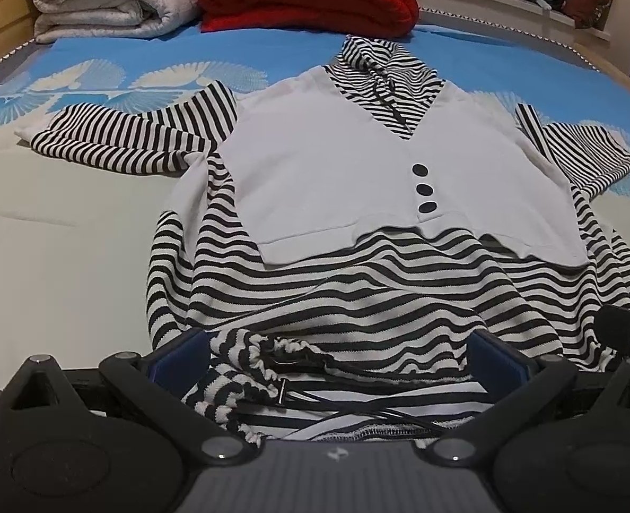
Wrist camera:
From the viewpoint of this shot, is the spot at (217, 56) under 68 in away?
yes

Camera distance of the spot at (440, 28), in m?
Approximately 1.009 m.

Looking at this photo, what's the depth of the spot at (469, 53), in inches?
Looks like 35.8 in.

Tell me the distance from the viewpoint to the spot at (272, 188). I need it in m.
0.428 m.

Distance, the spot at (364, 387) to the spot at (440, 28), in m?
The distance is about 1.134 m.

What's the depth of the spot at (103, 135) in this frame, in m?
The camera is 0.477 m from the spot at (103, 135).

